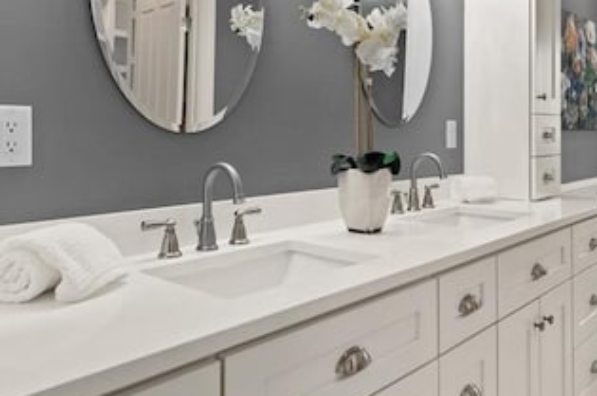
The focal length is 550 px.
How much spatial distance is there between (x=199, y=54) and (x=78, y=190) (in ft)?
1.56

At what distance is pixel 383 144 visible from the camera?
2.19m

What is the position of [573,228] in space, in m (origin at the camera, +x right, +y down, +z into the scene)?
(1.01, 0.11, 1.99)

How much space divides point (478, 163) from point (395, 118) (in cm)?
62

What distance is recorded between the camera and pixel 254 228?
1.65 m

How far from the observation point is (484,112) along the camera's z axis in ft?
8.38

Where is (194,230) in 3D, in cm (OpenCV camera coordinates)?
(-27, 8, 150)

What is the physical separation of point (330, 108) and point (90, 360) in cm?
131

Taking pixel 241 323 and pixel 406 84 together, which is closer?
pixel 241 323

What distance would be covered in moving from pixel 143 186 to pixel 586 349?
1.78 m

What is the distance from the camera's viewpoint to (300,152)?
181 centimetres

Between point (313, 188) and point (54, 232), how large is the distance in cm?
93

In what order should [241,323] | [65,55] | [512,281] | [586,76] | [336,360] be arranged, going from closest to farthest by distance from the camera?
[241,323] < [336,360] < [65,55] < [512,281] < [586,76]

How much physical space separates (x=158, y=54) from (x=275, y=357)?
836mm

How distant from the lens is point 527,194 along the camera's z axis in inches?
96.0

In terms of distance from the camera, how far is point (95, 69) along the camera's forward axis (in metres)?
1.30

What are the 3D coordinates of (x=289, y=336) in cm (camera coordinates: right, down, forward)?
(-1, 22, 96)

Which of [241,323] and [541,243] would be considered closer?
[241,323]

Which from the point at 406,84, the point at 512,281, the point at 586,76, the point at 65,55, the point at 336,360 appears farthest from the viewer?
the point at 586,76

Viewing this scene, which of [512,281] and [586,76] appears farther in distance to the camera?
[586,76]

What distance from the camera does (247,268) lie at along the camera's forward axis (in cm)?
144

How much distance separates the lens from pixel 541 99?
2.47 meters

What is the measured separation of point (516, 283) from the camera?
163 centimetres
